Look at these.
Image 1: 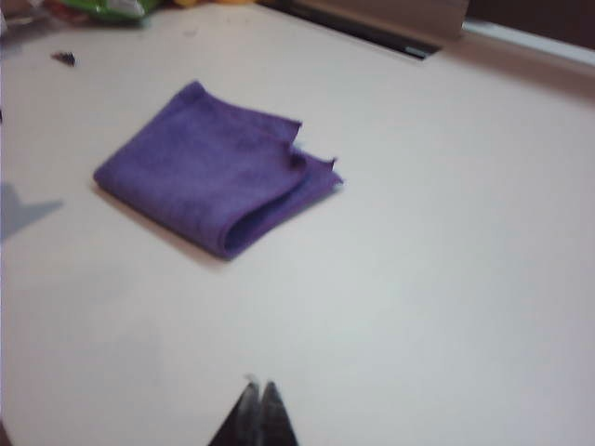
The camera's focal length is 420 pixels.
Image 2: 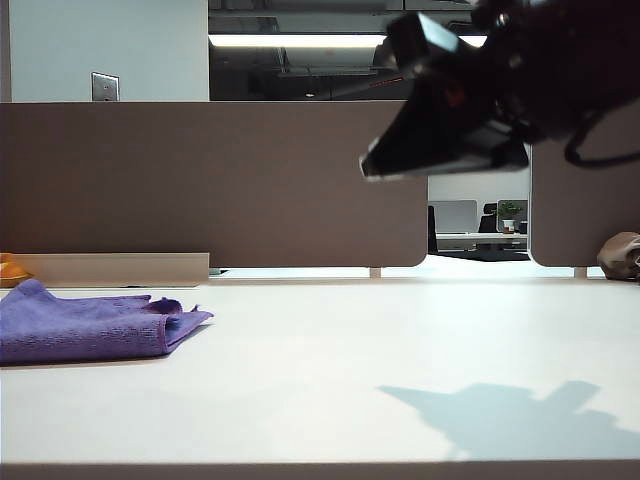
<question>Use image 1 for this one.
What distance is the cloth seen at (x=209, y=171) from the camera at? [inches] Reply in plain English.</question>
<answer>Seen from the camera, the cloth seen at (x=209, y=171) lies at a depth of 14.8in.</answer>
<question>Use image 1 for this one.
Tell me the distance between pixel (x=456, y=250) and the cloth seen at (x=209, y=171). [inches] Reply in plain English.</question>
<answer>Going straight from pixel (x=456, y=250) to the cloth seen at (x=209, y=171) covers 8.6in.</answer>
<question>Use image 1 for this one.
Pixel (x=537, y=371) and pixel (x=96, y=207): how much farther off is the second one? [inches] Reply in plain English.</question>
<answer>Along the depth axis, pixel (x=96, y=207) lies beyond pixel (x=537, y=371) by 4.1in.</answer>
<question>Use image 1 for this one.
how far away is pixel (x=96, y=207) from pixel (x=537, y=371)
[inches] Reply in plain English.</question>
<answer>In the real scene, pixel (x=537, y=371) and pixel (x=96, y=207) are separated by 13.8in, point to point.</answer>
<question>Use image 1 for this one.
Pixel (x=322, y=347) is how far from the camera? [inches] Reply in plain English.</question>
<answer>From where the picture was taken, pixel (x=322, y=347) is about 10.5in away.</answer>
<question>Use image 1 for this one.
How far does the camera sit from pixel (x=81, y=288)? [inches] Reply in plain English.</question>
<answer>Along the camera's viewing axis, pixel (x=81, y=288) is 11.8in out.</answer>
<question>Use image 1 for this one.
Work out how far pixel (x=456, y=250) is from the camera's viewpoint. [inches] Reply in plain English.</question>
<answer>The depth of pixel (x=456, y=250) is 12.8in.</answer>
